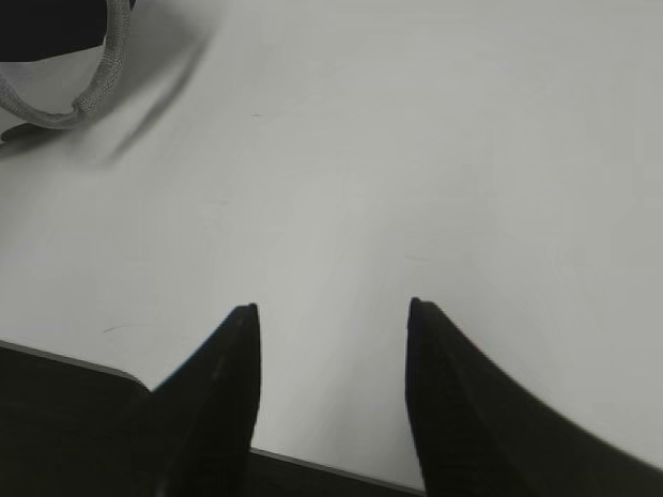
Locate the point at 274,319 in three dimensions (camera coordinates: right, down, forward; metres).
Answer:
(-0.040, 0.050, 0.374)

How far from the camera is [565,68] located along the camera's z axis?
0.520 m

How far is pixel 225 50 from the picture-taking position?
0.529 metres

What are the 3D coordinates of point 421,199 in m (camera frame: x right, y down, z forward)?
(0.075, -0.041, 0.431)

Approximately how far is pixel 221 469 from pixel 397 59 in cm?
50.3

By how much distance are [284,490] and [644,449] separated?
0.223 meters

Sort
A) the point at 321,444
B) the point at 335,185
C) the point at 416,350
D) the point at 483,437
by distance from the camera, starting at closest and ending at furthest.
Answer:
the point at 483,437 → the point at 416,350 → the point at 321,444 → the point at 335,185

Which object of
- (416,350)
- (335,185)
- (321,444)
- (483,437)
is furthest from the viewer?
(335,185)

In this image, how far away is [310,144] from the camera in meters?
0.461

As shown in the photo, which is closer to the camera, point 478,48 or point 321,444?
point 321,444

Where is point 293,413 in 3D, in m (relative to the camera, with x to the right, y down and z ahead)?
(-0.024, 0.105, 0.340)

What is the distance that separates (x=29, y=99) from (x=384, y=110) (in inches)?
11.47

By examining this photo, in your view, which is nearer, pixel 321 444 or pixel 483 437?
pixel 483 437

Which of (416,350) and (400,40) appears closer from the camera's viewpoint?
(416,350)

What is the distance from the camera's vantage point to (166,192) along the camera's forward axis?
431mm

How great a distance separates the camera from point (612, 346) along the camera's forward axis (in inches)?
14.38

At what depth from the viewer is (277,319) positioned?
0.374 m

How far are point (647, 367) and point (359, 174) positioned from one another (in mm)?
253

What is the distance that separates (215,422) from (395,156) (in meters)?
0.398

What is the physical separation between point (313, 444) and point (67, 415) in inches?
6.12

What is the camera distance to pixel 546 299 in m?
0.383

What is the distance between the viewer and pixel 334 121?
1.565 feet

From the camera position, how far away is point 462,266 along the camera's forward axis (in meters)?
0.398
